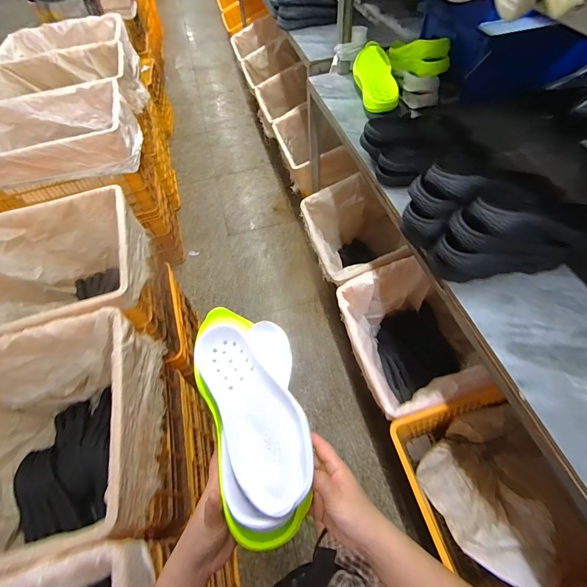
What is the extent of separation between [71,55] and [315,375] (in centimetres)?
215.9

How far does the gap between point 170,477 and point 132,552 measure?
11.03 inches

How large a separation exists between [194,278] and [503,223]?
65.35 inches

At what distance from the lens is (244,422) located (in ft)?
1.211

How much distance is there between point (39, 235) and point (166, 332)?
55.3 centimetres

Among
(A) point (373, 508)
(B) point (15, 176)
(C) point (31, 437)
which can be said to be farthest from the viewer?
(B) point (15, 176)

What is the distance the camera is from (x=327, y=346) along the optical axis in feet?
5.232

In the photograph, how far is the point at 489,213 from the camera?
0.505 m

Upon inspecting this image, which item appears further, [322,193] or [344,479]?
[322,193]

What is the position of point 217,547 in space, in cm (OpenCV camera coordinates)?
(-8.5, 28.3, 36.4)

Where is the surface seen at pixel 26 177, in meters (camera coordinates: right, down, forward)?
(-1.084, -0.471, 1.324)

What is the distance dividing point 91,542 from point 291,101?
2.515 m

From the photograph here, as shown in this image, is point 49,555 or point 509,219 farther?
point 49,555

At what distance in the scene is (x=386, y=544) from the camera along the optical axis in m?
0.365

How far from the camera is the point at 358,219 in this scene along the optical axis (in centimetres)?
153.0

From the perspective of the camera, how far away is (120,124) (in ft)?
4.421

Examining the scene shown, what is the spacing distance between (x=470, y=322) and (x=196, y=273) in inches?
63.43

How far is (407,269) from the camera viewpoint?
112.5cm

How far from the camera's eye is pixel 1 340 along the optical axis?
778mm

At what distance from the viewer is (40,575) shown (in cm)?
52.2

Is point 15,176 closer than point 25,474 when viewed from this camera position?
No

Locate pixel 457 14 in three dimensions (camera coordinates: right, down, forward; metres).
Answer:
(0.437, -0.743, 0.870)

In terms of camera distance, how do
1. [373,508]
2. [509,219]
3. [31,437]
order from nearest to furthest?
[373,508] < [509,219] < [31,437]
